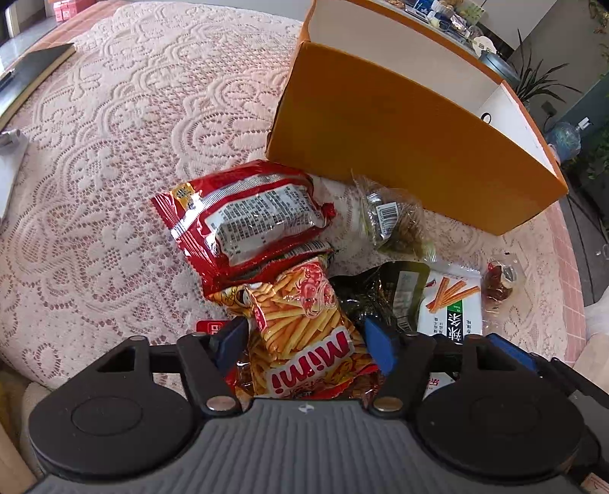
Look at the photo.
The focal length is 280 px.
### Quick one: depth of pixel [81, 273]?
About 0.155 metres from the camera.

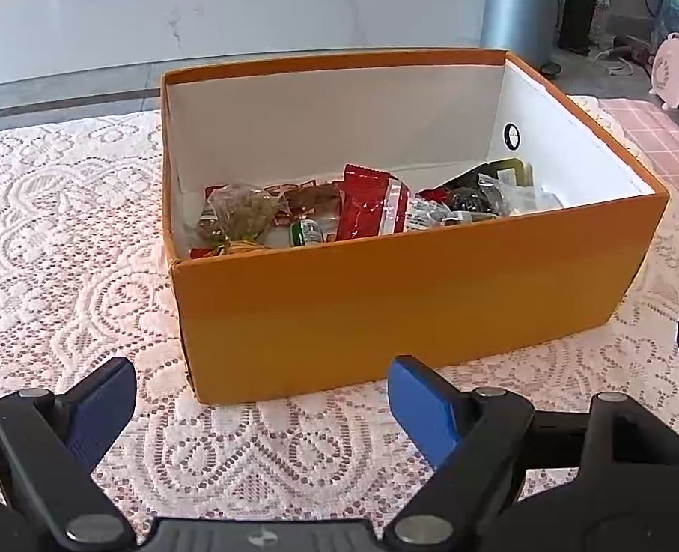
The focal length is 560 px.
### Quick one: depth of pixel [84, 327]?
About 0.347 metres from the camera.

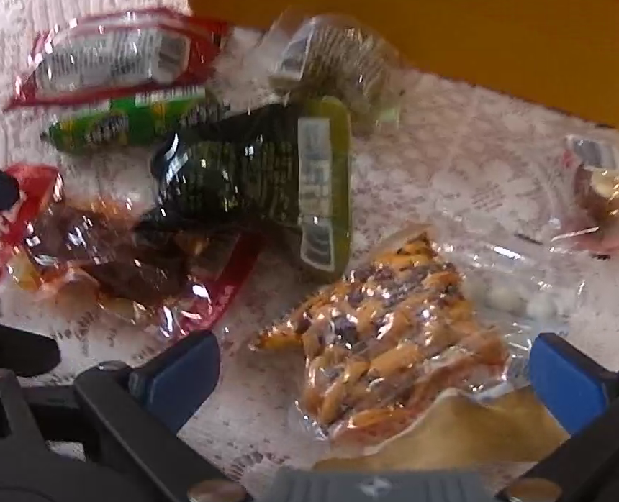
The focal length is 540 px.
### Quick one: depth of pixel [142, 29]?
About 0.251 metres from the camera.

